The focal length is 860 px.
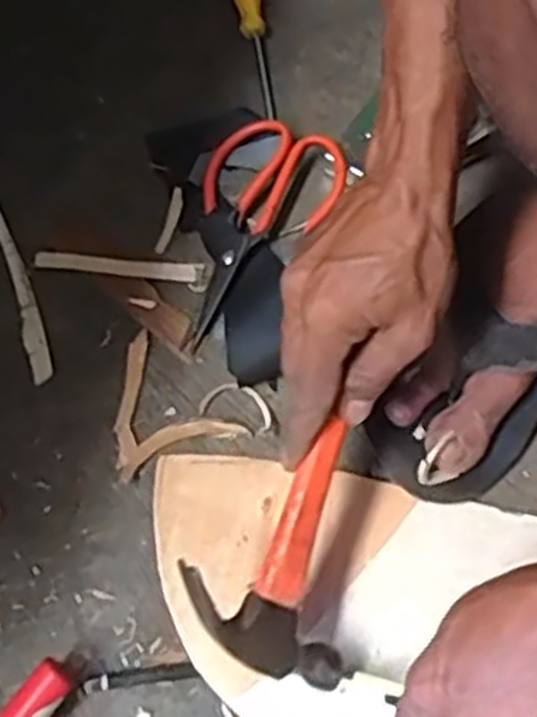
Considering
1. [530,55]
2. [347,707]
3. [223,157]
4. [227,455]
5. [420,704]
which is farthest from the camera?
[223,157]

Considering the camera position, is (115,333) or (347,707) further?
(115,333)

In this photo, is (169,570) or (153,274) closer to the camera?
(169,570)

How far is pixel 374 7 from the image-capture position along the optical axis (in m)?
0.673

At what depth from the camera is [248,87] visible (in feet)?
2.087

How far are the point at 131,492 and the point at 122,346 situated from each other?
0.093 metres

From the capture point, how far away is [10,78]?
66.3cm

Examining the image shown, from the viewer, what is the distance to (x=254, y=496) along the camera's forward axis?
0.541 m

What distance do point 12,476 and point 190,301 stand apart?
0.511 ft

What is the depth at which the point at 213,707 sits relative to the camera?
0.513m

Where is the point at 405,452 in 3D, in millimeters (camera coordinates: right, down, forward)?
(82, 54, 541)

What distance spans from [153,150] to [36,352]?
167 millimetres

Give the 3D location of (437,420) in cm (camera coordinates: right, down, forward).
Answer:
(10.2, 3.5, 53.9)

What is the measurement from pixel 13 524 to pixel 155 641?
4.25 inches

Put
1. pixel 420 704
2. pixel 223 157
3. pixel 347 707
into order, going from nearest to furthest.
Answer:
pixel 420 704 → pixel 347 707 → pixel 223 157

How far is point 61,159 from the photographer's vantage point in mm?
622

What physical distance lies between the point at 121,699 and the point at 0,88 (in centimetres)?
44.4

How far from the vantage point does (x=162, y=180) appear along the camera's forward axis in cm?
60.8

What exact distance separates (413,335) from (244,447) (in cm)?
15.9

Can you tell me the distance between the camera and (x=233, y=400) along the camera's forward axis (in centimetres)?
56.3

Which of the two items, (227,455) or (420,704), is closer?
(420,704)

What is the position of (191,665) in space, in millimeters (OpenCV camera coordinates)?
(-43, 165, 512)

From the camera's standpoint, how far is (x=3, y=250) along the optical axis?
1.938 ft
